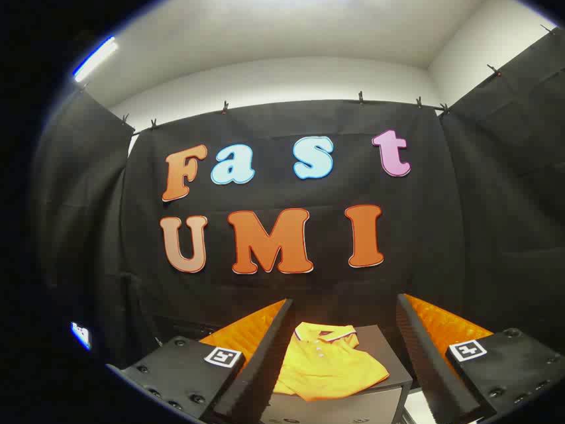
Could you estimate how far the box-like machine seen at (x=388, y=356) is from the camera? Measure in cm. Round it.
37 centimeters.
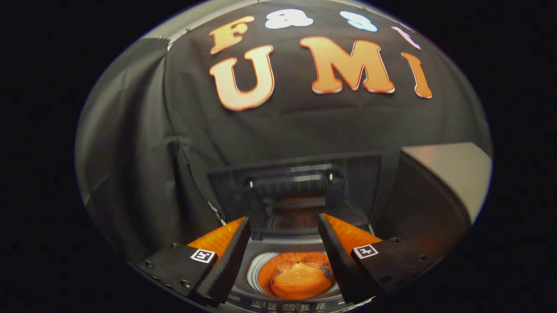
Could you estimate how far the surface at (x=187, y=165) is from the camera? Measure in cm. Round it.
62 centimeters.
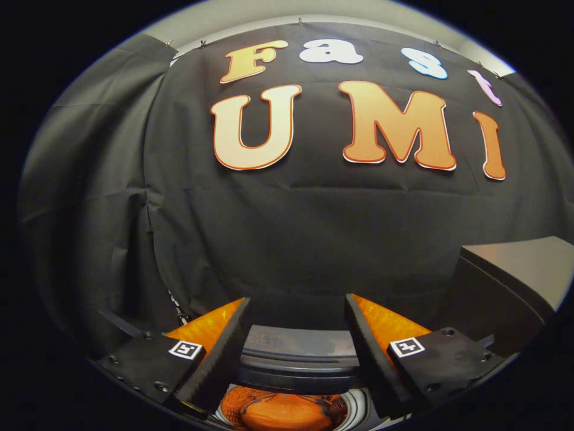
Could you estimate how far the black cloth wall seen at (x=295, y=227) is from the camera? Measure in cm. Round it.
49 centimeters.
